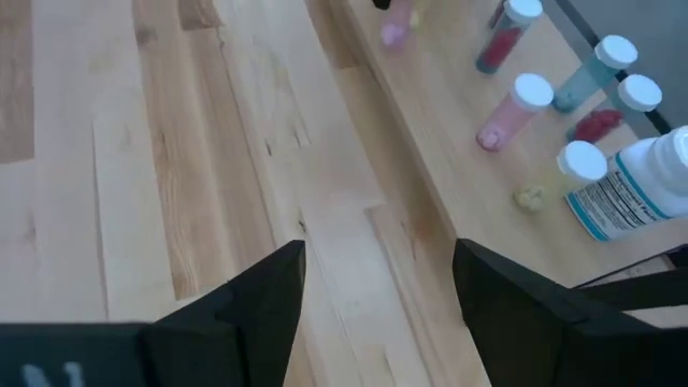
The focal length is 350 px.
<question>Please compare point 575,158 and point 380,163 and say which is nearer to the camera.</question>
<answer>point 575,158</answer>
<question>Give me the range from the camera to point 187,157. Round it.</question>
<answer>29 cm</answer>
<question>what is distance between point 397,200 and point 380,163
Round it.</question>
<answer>4 cm</answer>
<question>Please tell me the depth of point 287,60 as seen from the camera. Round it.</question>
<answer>35 cm</answer>
